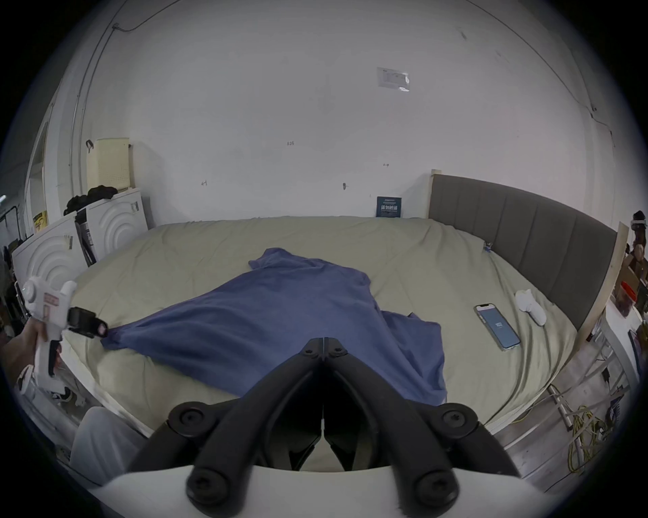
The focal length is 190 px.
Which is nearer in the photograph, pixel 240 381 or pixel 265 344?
pixel 240 381

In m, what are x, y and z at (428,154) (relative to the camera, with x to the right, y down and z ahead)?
(0.716, -0.720, 1.069)

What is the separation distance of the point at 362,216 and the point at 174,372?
126.7cm

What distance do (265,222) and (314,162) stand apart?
1.629 feet

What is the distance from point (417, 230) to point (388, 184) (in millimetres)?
477

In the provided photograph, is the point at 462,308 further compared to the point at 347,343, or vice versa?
the point at 462,308

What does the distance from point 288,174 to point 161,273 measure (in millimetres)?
938

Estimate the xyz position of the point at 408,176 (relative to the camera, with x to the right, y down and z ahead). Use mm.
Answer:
(576, -563, 1145)

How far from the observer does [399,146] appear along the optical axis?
3.474ft

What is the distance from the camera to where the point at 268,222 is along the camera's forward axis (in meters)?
1.033

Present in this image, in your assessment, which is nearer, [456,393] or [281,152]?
[456,393]

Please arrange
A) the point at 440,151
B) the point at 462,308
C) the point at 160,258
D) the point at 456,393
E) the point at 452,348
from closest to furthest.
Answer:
the point at 456,393
the point at 452,348
the point at 462,308
the point at 160,258
the point at 440,151

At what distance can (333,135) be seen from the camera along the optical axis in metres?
1.040

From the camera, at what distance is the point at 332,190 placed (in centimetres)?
119.4

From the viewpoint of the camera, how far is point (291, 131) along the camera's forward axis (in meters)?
1.022

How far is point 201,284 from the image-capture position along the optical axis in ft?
1.503

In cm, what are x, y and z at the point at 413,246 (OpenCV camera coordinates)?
(33.7, -4.7, 67.2)

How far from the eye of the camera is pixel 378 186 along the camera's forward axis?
118.3 centimetres

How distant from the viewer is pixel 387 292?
0.448 m

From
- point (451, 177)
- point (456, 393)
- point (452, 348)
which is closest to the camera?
point (456, 393)

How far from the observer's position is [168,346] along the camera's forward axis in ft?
0.782

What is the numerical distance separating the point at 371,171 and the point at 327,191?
32.0cm

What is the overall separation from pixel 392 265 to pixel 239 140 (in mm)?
1204
